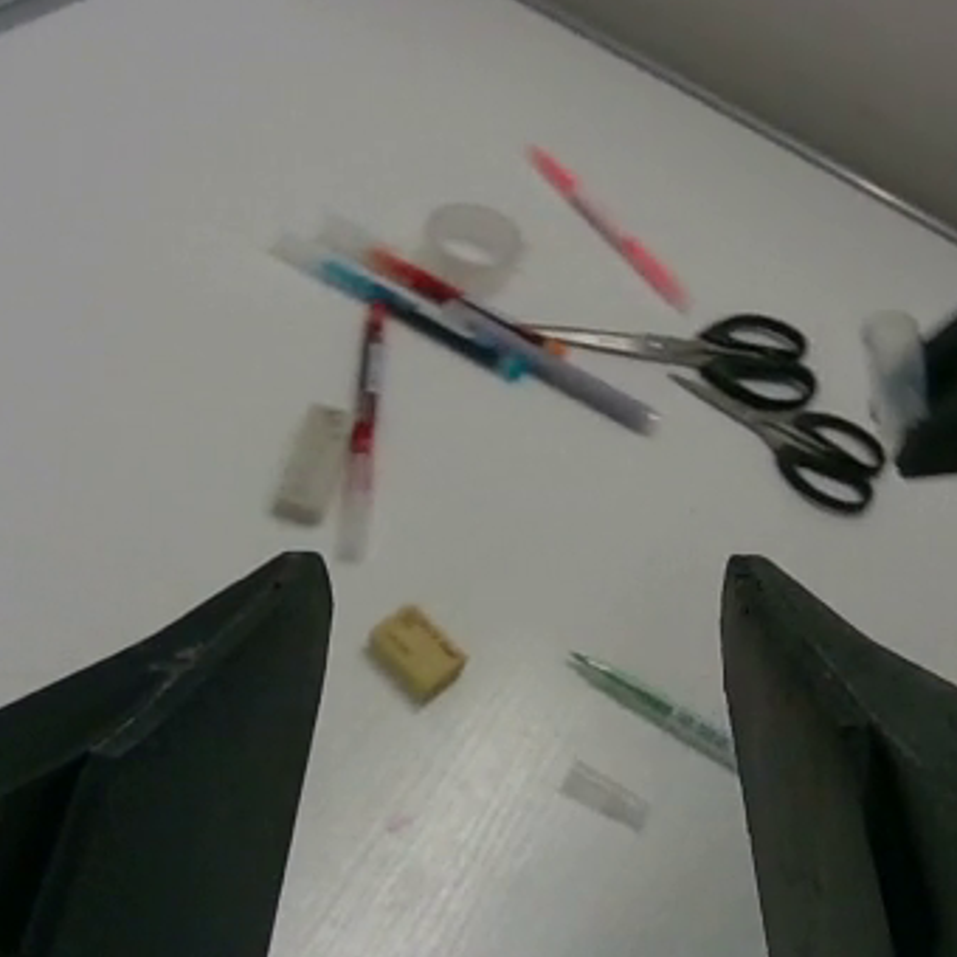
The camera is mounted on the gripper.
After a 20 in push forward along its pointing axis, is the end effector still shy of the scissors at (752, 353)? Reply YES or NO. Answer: NO.
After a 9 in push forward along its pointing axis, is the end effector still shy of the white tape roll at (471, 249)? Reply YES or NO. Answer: YES.
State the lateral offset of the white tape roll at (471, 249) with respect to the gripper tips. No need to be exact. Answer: Left: 4 cm.
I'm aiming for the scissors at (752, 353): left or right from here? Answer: Right.
